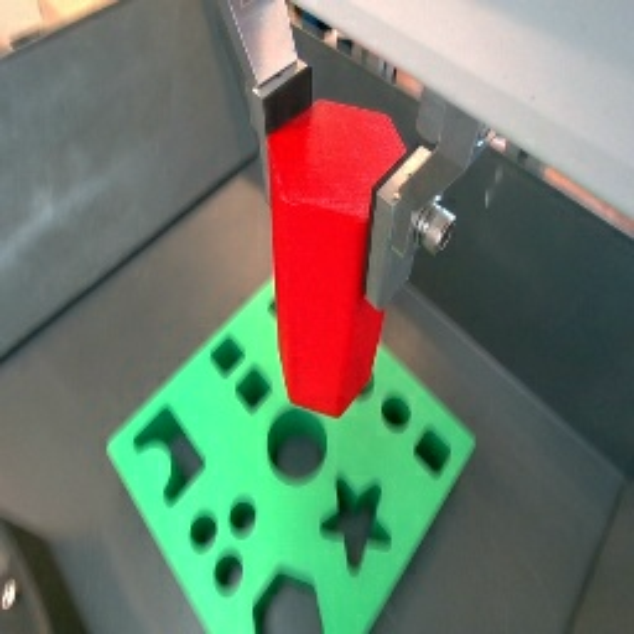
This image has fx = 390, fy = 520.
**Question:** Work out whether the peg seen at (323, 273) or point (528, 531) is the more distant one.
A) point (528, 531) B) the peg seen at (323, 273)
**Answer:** A

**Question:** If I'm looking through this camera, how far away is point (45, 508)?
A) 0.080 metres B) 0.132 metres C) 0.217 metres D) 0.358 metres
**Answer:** D

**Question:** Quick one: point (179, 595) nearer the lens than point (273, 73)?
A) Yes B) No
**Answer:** B

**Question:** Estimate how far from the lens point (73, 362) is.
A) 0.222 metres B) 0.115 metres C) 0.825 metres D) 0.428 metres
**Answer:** D

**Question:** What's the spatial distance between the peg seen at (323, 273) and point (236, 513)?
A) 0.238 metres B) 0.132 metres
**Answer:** A

